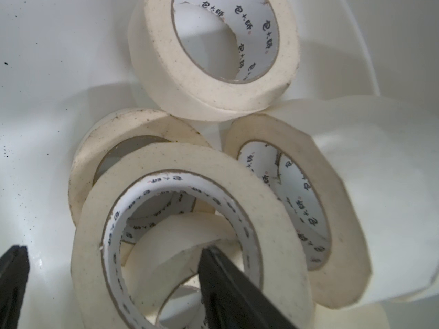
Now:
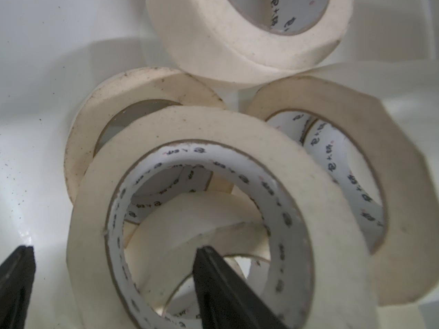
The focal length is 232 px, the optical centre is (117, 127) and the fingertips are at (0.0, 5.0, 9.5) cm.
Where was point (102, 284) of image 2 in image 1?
[98, 289]
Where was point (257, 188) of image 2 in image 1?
[226, 208]
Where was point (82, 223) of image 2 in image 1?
[82, 241]
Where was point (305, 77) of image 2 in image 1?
[262, 114]
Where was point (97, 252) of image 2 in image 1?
[94, 263]
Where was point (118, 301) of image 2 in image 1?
[110, 302]
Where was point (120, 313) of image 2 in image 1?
[112, 311]
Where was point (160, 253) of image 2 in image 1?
[151, 269]
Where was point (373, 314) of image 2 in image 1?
[308, 304]
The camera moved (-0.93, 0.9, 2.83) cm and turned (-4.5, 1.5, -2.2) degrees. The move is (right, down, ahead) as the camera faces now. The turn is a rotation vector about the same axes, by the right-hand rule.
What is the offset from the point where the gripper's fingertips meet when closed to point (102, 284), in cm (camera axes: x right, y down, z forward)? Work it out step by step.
Match in image 1: (98, 289)
Lens distortion: small, but non-square pixels can throw off triangulation
Depth by eye ≈ 9.3 cm
Right of the camera ≈ -0.6 cm
Down from the camera ≈ 5.9 cm
Offset = (right, down, depth) - fingertips = (-0.6, 5.9, 9.3) - (0.0, 5.0, 9.5) = (-0.6, 0.9, -0.2) cm
Would closing now pinch that exact spot? yes
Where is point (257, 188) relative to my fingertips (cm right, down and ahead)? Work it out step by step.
Match in image 1: (226, 208)
Lens distortion: small
With the camera's turn undone = (226, 208) rotated by (4.5, -1.5, 2.2) degrees = (213, 191)
Disparity in x = 213 - 257 = -44 px
Pixels from centre = 213 - 117 = 96 px
Depth = (focal length * move right - pixels from centre * move ahead) / disparity = (232 * (-0.93) - 96 * 2.83) / (-44) = (-215.76 - 271.68) / (-44) = -487.44 / (-44) = 11.1 cm
Right of the camera = (x - centre x) * depth / focal length = (257 - 117) * 11.1 / 232 = 6.7 cm
Down from the camera = (y - centre y) * depth / focal length = (188 - 127) * 11.1 / 232 = 2.9 cm
Offset = (right, down, depth) - fingertips = (6.7, 2.9, 11.1) - (0.0, 5.0, 9.5) = (6.7, -2.1, 1.6) cm
Would closing now pinch that exact spot? no
